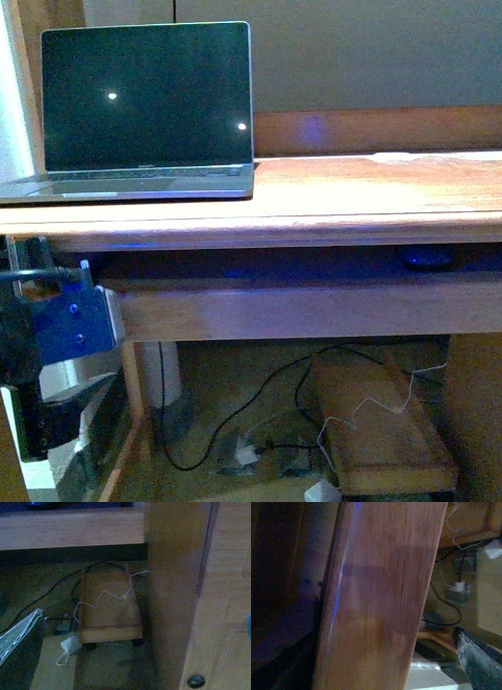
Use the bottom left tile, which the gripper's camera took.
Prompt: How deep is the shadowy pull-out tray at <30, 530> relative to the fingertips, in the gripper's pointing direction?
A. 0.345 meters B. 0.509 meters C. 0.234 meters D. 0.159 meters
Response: C

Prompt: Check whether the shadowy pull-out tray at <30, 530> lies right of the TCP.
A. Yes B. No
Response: B

